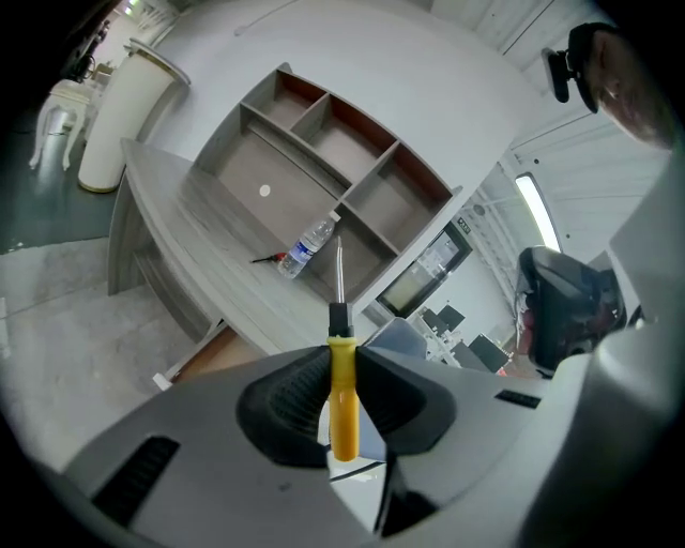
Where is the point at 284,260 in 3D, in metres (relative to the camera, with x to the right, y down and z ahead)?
(-0.157, -0.029, 0.421)

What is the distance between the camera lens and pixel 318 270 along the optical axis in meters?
0.635

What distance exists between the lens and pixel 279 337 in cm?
25.7

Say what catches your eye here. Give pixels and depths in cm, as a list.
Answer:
- drawer (210,359): 25.3 cm
- screwdriver (343,398): 9.4 cm

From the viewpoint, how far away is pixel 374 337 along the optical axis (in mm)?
654

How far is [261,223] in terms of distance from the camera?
60.1 centimetres

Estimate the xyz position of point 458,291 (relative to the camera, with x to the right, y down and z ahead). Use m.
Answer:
(2.577, 0.448, 3.105)

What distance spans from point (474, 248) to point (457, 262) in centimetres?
50.9

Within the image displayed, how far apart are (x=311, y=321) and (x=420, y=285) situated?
3.312 meters

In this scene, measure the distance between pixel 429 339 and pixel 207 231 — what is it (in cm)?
353.0

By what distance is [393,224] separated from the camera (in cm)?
58.0

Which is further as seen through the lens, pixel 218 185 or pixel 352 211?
pixel 218 185

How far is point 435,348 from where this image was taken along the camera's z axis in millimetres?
2491

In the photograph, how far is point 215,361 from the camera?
0.847 ft

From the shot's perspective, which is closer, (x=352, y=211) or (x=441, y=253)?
(x=352, y=211)

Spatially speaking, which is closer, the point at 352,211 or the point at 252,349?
the point at 252,349

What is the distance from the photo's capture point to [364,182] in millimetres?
499

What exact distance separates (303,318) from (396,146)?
0.558m
